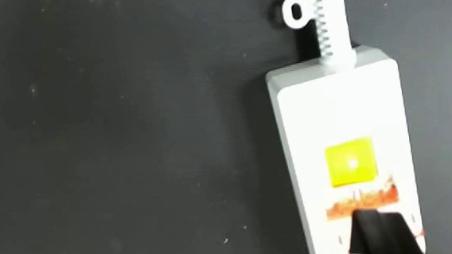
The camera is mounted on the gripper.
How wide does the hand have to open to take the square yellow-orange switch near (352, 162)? 20 millimeters
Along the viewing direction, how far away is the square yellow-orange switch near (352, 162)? 242 millimeters
